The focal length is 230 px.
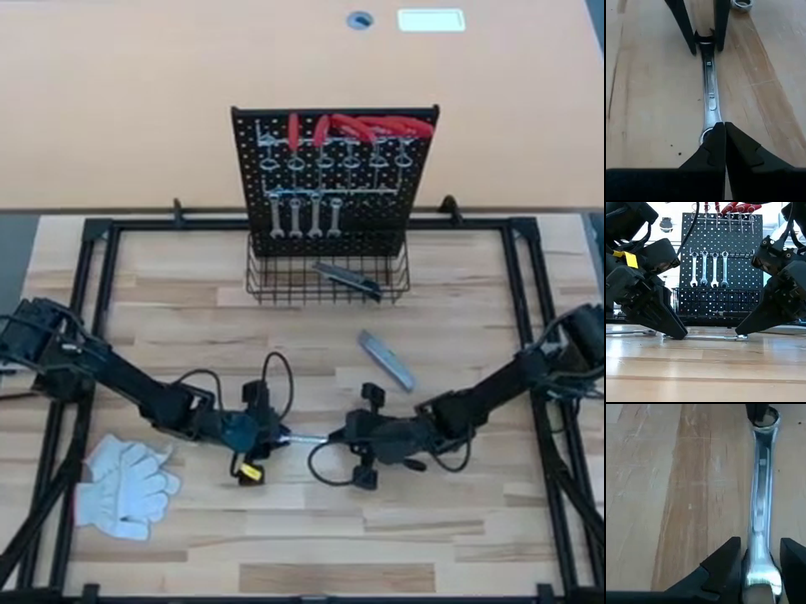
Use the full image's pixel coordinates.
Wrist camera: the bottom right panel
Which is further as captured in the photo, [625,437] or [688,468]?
[625,437]

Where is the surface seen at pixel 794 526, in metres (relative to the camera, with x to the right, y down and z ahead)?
(0.047, 0.012, 0.117)

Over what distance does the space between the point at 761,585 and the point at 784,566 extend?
0.76 inches

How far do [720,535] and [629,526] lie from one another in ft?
0.166

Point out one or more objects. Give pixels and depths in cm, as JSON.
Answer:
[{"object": "shiny silver wrench", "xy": [760, 513], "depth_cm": 12.1}]

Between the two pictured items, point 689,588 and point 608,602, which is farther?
point 689,588

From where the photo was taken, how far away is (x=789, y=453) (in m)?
0.139

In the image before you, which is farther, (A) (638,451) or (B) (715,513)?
(A) (638,451)

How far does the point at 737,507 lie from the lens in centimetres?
12.7

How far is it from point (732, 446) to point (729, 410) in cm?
3.3

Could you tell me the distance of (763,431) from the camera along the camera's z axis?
0.150 metres

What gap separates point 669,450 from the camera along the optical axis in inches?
6.09

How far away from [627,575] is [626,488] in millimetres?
52

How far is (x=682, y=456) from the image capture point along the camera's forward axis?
15.1cm

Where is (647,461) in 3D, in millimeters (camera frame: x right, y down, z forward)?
(-36, -27, 153)

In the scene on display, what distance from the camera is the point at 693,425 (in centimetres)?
16.3

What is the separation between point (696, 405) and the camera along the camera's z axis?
0.562ft

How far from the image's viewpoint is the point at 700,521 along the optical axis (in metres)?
0.127
